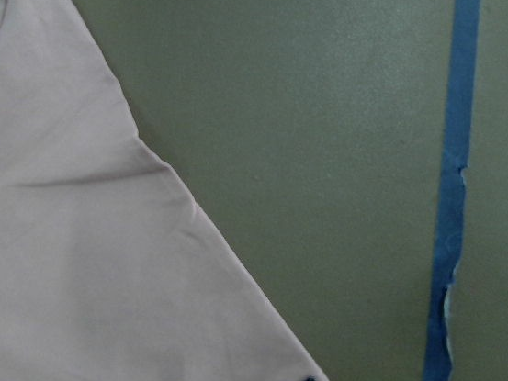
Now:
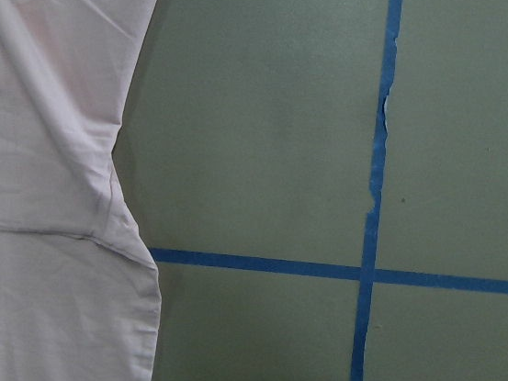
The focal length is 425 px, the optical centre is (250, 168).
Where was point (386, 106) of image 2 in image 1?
[448, 305]
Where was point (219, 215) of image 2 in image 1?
out of view
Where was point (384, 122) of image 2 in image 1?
[443, 337]
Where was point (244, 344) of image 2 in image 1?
out of view
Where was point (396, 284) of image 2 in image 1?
out of view
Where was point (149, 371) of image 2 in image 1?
out of view
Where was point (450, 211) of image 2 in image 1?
out of view
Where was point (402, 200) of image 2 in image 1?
out of view
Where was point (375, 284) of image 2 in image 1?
out of view
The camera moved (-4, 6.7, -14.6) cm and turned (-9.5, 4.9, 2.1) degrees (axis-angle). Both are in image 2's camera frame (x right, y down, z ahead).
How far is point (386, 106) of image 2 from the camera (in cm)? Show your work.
Match in image 1: (448, 305)
Lens distortion: small
With the camera's turn undone = (448, 305) rotated by (9.5, -4.9, -2.1) degrees = (402, 221)
Parallax in y = 221 - 106 = 115 px
Pixels from centre = 221 - 168 = 53 px
Depth = (focal length * move down - pixels from centre * move ahead) / parallax = (425 * 6.7 - 53 * (-14.6)) / 115 = (2847.5 - (-773.8)) / 115 = 3621.3 / 115 = 31.5 cm
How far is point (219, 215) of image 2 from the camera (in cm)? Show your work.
Match in image 1: out of view, so can't triangulate
Depth ≈ 31.1 cm
